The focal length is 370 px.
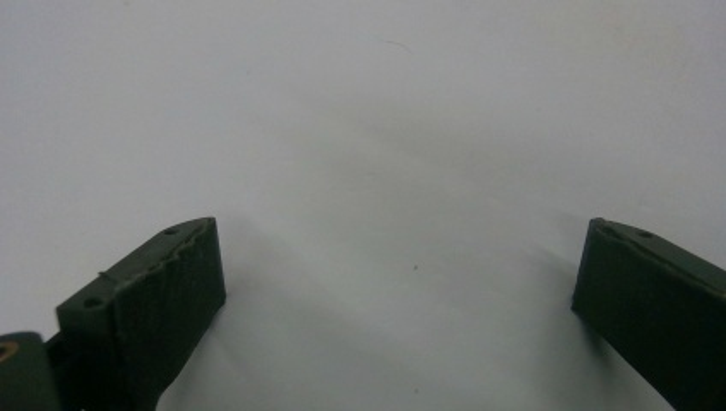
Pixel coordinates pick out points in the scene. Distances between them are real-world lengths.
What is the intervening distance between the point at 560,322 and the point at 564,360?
0.42 inches

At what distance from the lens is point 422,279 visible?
118 mm

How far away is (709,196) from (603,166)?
0.04m

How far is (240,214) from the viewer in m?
0.13

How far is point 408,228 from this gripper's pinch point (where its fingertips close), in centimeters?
1.5

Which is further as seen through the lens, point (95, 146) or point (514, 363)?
point (95, 146)

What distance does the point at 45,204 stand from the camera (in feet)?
0.43

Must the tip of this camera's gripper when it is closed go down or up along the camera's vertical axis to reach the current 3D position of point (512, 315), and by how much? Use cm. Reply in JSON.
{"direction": "down", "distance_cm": 2.7}

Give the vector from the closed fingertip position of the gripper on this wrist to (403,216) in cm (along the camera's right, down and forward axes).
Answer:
(0.5, -0.3, 1.5)

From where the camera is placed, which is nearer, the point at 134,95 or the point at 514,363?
the point at 514,363

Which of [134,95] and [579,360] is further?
[134,95]

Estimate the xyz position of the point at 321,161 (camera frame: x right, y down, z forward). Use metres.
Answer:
(-0.015, -0.016, 0.137)

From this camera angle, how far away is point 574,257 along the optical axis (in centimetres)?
12.1

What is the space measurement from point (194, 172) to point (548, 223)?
12.7 centimetres

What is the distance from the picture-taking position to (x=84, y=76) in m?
0.16

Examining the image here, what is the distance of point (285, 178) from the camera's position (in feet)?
0.44

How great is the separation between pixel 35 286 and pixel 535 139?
7.05 inches

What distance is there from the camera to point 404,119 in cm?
14.4

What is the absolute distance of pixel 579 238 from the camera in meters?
0.12

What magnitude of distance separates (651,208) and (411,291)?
3.49 inches

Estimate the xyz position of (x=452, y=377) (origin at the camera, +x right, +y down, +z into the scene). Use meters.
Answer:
(0.026, 0.049, 0.106)

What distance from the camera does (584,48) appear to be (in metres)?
0.16

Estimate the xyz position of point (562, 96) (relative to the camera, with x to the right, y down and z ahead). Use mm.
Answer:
(80, -43, 147)

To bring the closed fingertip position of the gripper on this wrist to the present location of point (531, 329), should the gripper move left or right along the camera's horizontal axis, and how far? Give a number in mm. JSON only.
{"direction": "right", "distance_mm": 42}

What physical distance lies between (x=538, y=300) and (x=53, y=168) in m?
0.18
